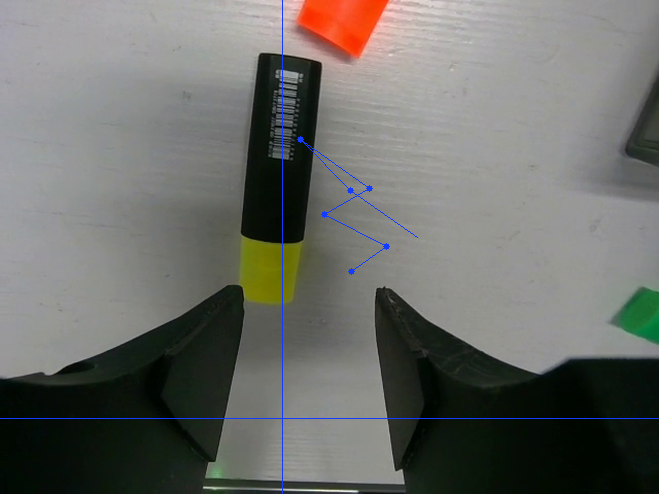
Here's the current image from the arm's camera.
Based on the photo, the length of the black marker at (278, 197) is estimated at 0.104 metres.
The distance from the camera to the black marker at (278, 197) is 0.166 metres.
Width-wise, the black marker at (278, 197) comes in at 0.026 metres.
